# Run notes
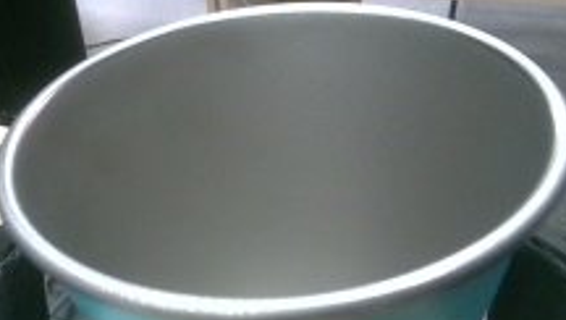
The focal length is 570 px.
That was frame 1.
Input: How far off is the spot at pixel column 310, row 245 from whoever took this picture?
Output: 125 mm
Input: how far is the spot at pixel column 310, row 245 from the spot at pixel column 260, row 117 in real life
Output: 32 mm
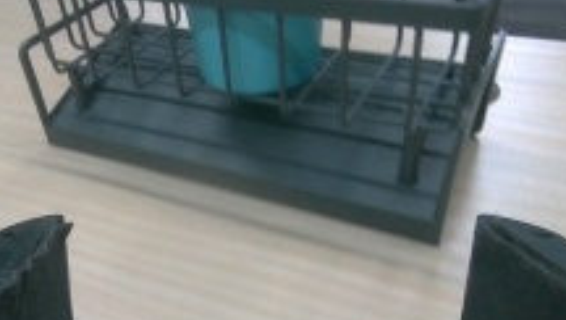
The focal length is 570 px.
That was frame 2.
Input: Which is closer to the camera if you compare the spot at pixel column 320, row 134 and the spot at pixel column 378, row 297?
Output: The spot at pixel column 378, row 297
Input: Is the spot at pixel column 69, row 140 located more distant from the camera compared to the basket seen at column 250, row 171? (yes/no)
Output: Yes
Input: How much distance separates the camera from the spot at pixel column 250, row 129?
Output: 298 mm
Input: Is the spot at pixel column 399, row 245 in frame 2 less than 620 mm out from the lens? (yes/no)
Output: Yes
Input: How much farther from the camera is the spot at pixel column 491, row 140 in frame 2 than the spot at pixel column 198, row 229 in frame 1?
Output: 204 mm
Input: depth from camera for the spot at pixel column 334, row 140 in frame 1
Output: 110 mm
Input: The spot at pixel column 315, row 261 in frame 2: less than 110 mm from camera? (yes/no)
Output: No
